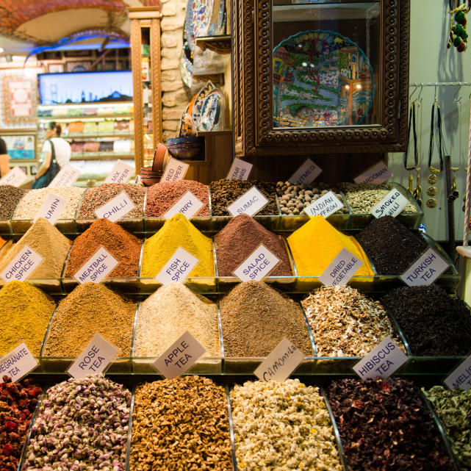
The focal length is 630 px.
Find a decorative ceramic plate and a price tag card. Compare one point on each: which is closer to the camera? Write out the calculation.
Decorative ceramic plate: pixel (320, 81), depth ~ 198.9 cm
Price tag card: pixel (179, 356), depth ~ 153.4 cm
Depths: 153.4 < 198.9
Closer: price tag card
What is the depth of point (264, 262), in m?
1.71
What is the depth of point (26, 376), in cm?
160.4
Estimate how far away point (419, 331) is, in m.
1.56
